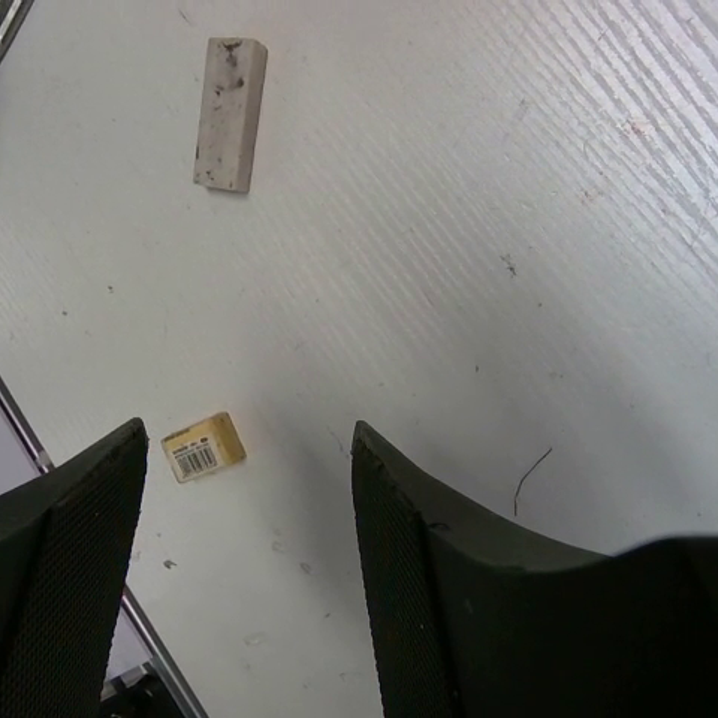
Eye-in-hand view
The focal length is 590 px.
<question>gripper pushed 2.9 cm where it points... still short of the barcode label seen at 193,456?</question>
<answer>Yes</answer>
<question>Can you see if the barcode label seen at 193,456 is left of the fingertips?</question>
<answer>Yes</answer>
